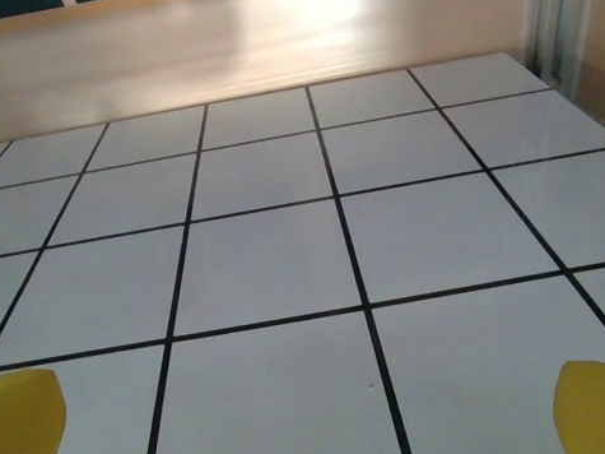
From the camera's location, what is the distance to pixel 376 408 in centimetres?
20.7

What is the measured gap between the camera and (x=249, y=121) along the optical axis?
443 mm

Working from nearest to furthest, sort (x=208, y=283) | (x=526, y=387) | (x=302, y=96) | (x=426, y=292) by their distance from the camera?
(x=526, y=387)
(x=426, y=292)
(x=208, y=283)
(x=302, y=96)

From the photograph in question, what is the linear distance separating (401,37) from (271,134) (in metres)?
0.17

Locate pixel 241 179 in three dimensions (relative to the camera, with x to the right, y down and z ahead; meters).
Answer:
(-0.045, -0.035, 0.367)

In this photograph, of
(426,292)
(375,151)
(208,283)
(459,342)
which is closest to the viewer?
(459,342)

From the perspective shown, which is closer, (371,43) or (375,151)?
(375,151)

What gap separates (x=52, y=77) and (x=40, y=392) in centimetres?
45.9

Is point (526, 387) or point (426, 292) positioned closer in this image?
point (526, 387)

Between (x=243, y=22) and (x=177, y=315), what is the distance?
0.30 meters

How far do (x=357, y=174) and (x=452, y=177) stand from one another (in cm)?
6.4

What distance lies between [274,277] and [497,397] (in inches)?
4.98

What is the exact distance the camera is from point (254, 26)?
45.9cm

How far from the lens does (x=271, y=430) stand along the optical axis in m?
0.21

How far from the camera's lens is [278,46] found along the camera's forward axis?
1.549ft

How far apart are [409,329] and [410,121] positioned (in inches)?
8.34

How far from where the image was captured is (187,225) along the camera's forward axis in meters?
0.33

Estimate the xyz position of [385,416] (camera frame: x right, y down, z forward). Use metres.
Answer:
(0.033, 0.075, 0.203)

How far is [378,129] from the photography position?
39.7 cm

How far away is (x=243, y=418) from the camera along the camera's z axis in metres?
0.21

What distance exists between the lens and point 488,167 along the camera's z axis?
13.07 inches

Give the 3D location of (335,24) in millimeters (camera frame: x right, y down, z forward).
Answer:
(31, -190, 466)

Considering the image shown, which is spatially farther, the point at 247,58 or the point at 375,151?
the point at 247,58
